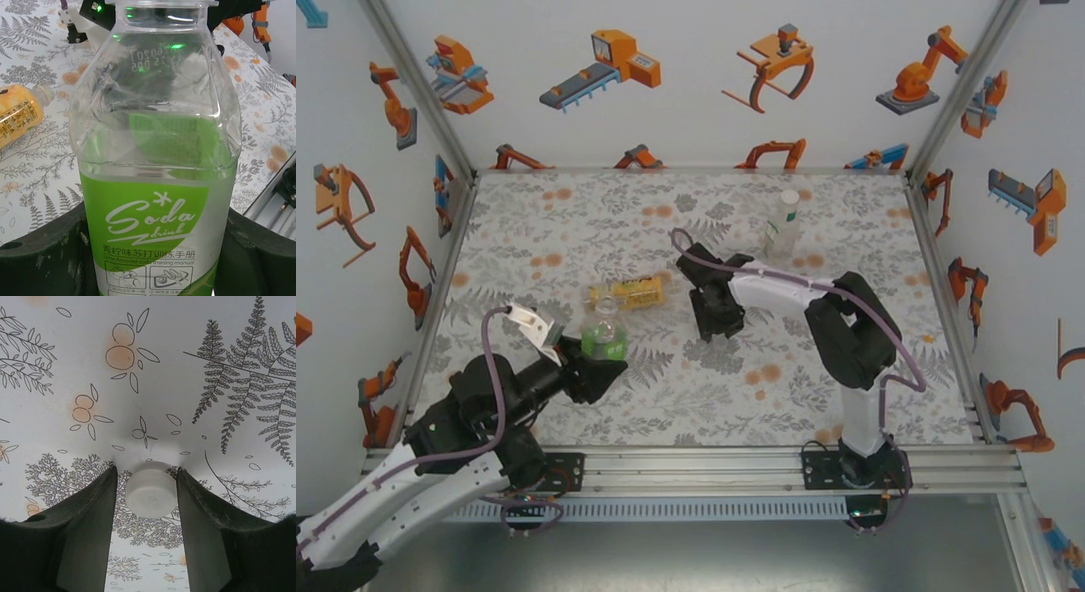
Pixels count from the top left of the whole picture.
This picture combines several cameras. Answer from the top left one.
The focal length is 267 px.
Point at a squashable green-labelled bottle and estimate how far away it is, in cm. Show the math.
Position in the image: (156, 134)
Edges: (77, 161), (237, 161)
Apparent size = 237 - 77 = 160 px
Actual size ≈ 4.9 cm
Distance from the camera = focal length * actual size / apparent size = 267 * 4.9 / 160 = 8.2 cm
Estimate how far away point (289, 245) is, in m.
0.075
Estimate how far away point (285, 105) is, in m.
0.643
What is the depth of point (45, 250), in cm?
6.6
